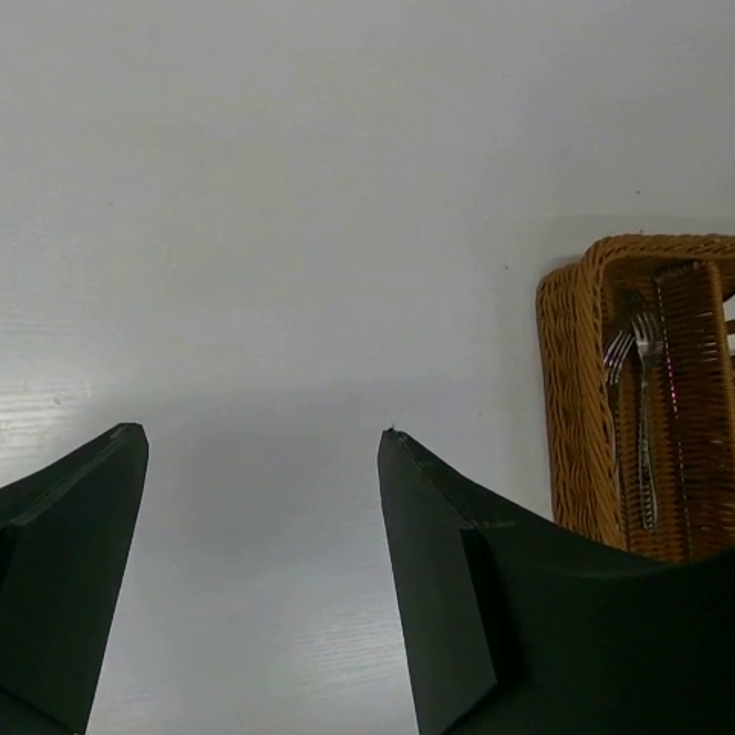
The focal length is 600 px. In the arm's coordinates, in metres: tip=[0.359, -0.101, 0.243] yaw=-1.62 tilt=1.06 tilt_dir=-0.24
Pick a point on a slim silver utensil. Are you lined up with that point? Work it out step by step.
Slim silver utensil: at (646, 329)
Where the gripper would land, going straight down: (154, 451)
Gap right in the picture ≈ 0.371 m
Gap up in the picture ≈ 0.097 m
Picture right, in the arm's axes = (cos(yaw), sin(yaw)) = (cos(-1.62), sin(-1.62)) = (-0.049, -0.999)
Picture up, in the arm's axes = (-sin(yaw), cos(yaw)) = (0.999, -0.049)
Move = gap right * picture right + gap up * picture up = 0.371 * (-0.049, -0.999) + 0.097 * (0.999, -0.049) = (0.079, -0.375) m
Target = tip + move = (0.359, -0.101) + (0.079, -0.375) = (0.438, -0.476) m
Distance to move = sqrt(0.079^2 + (-0.375)^2) = 0.383 m
Lined up (within 0.02 m)? 0.383 >= 0.02, so no
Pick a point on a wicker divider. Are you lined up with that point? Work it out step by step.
Wicker divider: at (712, 481)
Where the gripper would land, going straight down: (154, 451)
Gap right in the picture ≈ 0.408 m
Gap up in the picture ≈ -0.019 m
Picture right, in the arm's axes = (cos(yaw), sin(yaw)) = (cos(-1.62), sin(-1.62)) = (-0.049, -0.999)
Picture up, in the arm's axes = (-sin(yaw), cos(yaw)) = (0.999, -0.049)
Move = gap right * picture right + gap up * picture up = 0.408 * (-0.049, -0.999) + (-0.019) * (0.999, -0.049) = (-0.039, -0.407) m
Target = tip + move = (0.359, -0.101) + (-0.039, -0.407) = (0.320, -0.508) m
Distance to move = sqrt((-0.039)^2 + (-0.407)^2) = 0.409 m
Lined up (within 0.02 m)? 0.409 >= 0.02, so no
